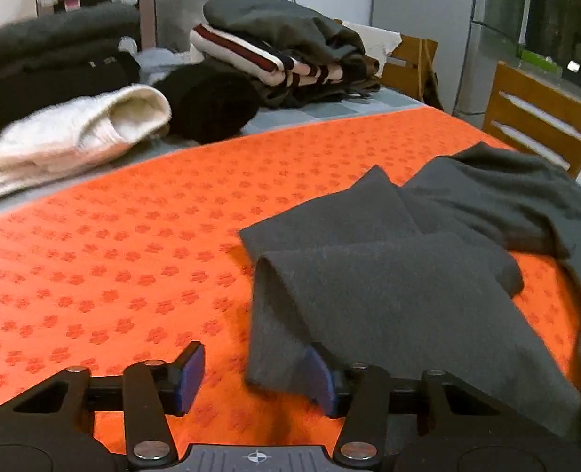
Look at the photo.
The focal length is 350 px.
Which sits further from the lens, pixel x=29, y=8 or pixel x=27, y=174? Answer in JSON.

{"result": "pixel x=29, y=8"}

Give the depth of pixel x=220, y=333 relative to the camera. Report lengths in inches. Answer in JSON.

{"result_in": 7.6}

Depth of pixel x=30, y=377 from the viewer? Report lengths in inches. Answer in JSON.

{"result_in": 5.8}

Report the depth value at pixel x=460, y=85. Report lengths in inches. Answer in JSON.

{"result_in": 46.6}

